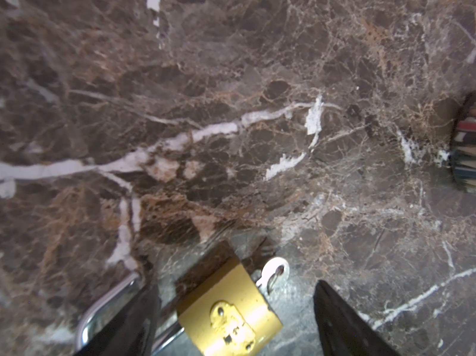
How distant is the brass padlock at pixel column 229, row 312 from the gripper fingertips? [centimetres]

1.3

